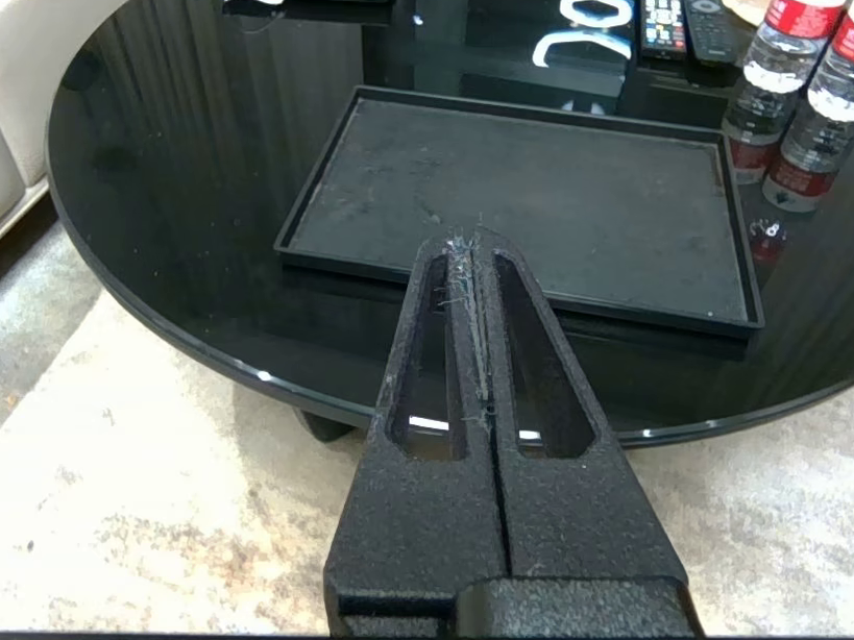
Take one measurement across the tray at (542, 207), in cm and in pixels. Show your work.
True size ≈ 36.8 cm
Endpoints: (310, 174), (745, 236)
Size in pixels = √((745 − 310)² + (236 − 174)²) = 439 px
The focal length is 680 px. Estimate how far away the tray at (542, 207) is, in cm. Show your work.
Distance = focal length × true size ÷ size in pixels = 680 × 36.8 ÷ 439 = 57.0 cm
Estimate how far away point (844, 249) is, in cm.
55.5
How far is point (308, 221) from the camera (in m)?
0.56
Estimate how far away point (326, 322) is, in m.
0.49
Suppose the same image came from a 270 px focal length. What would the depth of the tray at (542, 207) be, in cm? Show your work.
Distance = focal length × true size ÷ size in pixels = 270 × 36.8 ÷ 439 = 22.6 cm
